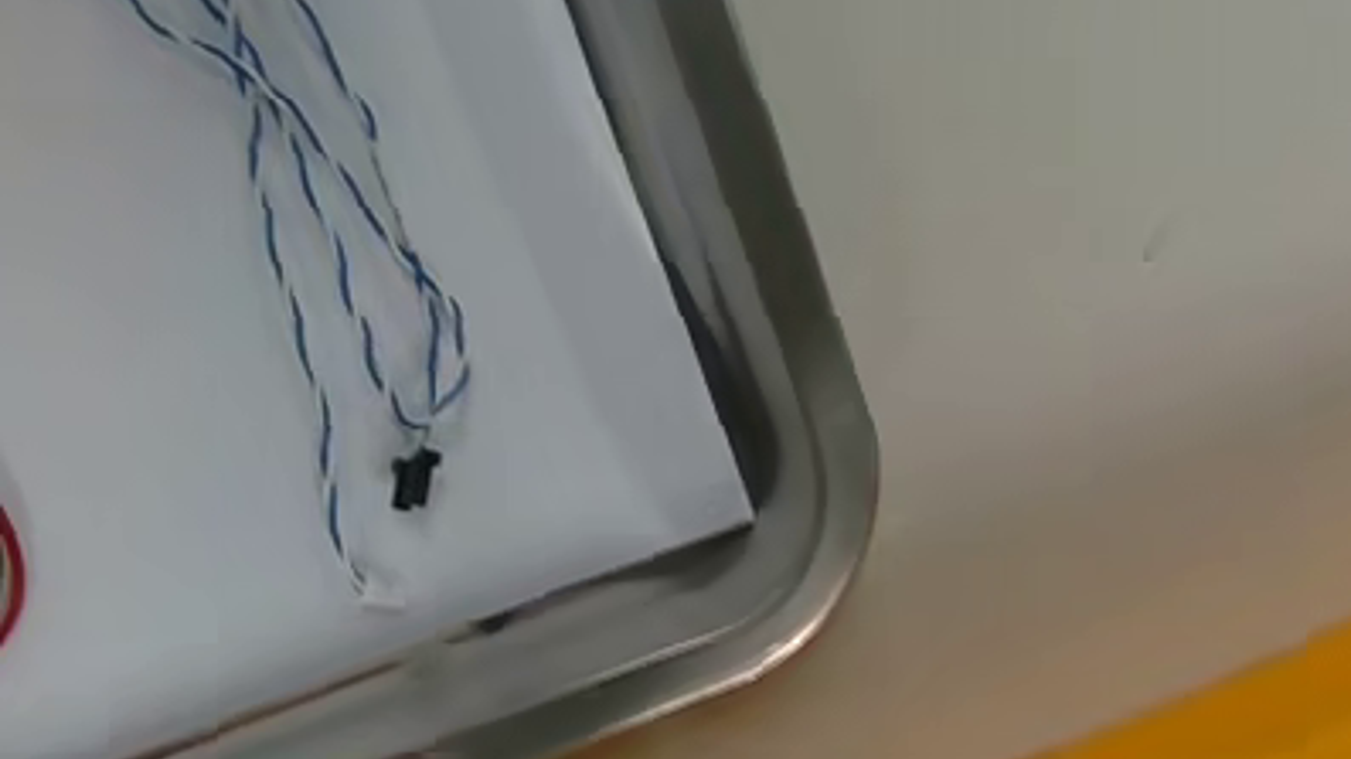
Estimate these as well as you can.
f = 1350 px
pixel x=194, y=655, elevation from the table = 0 mm.
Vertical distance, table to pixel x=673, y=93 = 26 mm.
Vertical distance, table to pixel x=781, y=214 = 32 mm.
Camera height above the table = 266 mm.
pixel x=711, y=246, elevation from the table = 17 mm.
